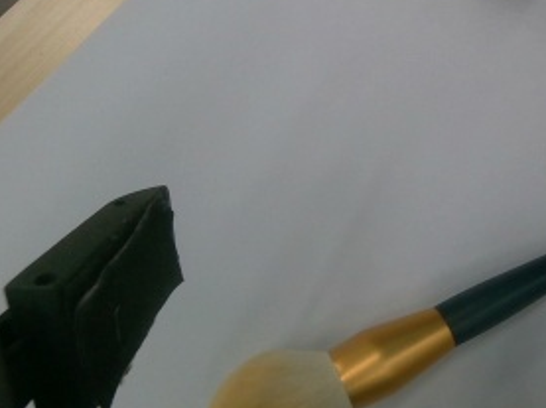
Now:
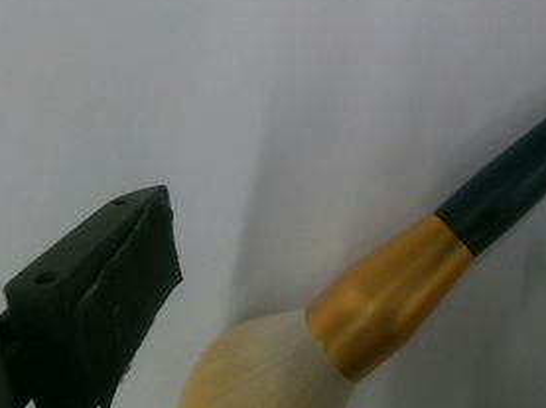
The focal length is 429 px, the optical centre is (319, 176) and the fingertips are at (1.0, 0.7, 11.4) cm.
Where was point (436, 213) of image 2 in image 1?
[436, 307]
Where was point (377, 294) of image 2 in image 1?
[383, 348]
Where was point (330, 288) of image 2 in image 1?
[348, 341]
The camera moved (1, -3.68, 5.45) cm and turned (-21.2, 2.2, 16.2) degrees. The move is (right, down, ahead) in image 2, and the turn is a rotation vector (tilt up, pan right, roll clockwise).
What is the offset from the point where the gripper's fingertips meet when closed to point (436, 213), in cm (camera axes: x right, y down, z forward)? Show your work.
Match in image 1: (436, 307)
Lens distortion: small
Without the rotation = (436, 307) rotated by (21.2, -2.2, -16.2) degrees = (424, 112)
Disparity in y = 112 - 213 = -101 px
Pixels from centre = 112 - 176 = -64 px
Depth = (focal length × move down - pixels from centre × move ahead) / disparity = (429 × (-3.68) - (-64) × 5.45) / (-101) = (-1578.72 - (-348.8)) / (-101) = -1229.92 / (-101) = 12.2 cm
Right of the camera = (x - centre x) × depth / focal length = (436 - 319) × 12.2 / 429 = 3.3 cm
Down from the camera = (y - centre y) × depth / focal length = (213 - 176) × 12.2 / 429 = 1.1 cm
From the fingertips = (right, down, depth) - fingertips = (3.3, 1.1, 12.2) - (1.0, 0.7, 11.4) = (2.3, 0.4, 0.8) cm
Would closing now pinch that exact spot? maybe
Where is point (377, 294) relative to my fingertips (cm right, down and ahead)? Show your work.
Match in image 1: (383, 348)
Lens distortion: small
Without the rotation = (383, 348) rotated by (21.2, -2.2, -16.2) degrees = (383, 162)
Disparity in y = 162 - 294 = -132 px
Pixels from centre = 162 - 176 = -14 px
Depth = (focal length × move down - pixels from centre × move ahead) / disparity = (429 × (-3.68) - (-14) × 5.45) / (-132) = (-1578.72 - (-76.3)) / (-132) = -1502.42 / (-132) = 11.4 cm
Right of the camera = (x - centre x) × depth / focal length = (377 - 319) × 11.4 / 429 = 1.5 cm
Down from the camera = (y - centre y) × depth / focal length = (294 - 176) × 11.4 / 429 = 3.1 cm
From the fingertips = (right, down, depth) - fingertips = (1.5, 3.1, 11.4) - (1.0, 0.7, 11.4) = (0.5, 2.4, 0.0) cm
Would closing now pinch that exact spot? no
